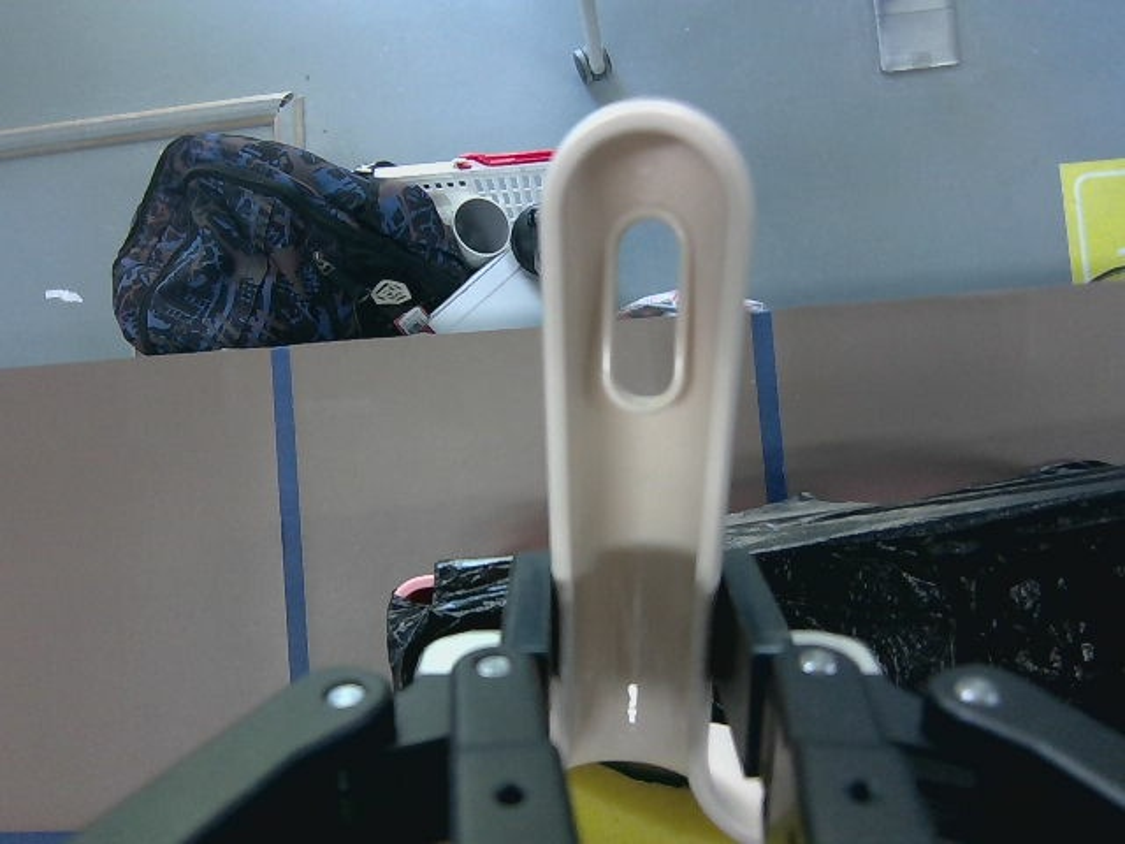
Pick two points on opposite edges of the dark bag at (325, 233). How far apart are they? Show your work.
True size ≈ 42.3 cm
Endpoints: (121, 248), (444, 225)
Apparent size = √((444 − 121)² + (248 − 225)²) = 324 px
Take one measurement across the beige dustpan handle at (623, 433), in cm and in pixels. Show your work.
True size ≈ 3.1 cm
Endpoints: (548, 429), (730, 440)
Apparent size = √((730 − 548)² + (440 − 429)²) = 182 px
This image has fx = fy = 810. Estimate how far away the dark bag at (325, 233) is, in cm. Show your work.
Distance = focal length × true size / apparent size = 810 × 42.3 / 324 = 105.8 cm
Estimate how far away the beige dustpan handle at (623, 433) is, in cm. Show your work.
Distance = focal length × true size / apparent size = 810 × 3.1 / 182 = 13.8 cm
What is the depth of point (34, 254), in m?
1.386
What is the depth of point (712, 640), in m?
0.146
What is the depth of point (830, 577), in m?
0.362
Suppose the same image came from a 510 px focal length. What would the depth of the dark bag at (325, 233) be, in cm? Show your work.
Distance = focal length × true size / apparent size = 510 × 42.3 / 324 = 66.6 cm
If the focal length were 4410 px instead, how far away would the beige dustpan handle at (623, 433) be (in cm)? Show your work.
Distance = focal length × true size / apparent size = 4410 × 3.1 / 182 = 75.1 cm
